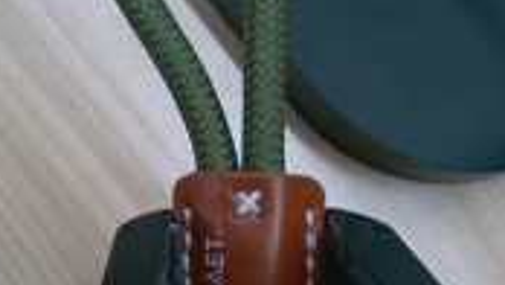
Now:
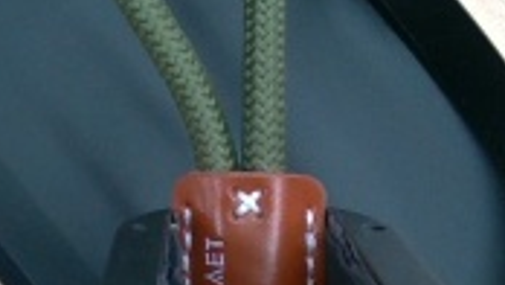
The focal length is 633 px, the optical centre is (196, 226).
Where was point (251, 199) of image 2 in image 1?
moved
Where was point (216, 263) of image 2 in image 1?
moved
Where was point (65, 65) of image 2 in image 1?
out of view
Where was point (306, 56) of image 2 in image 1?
out of view
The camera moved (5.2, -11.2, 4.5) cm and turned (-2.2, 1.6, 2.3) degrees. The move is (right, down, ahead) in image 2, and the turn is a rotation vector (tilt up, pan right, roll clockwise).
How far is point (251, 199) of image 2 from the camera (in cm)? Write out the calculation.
In image 1: it moved, so can't triangulate
Estimated depth ≈ 9.4 cm
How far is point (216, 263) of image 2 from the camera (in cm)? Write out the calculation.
In image 1: it moved, so can't triangulate
Estimated depth ≈ 9.6 cm
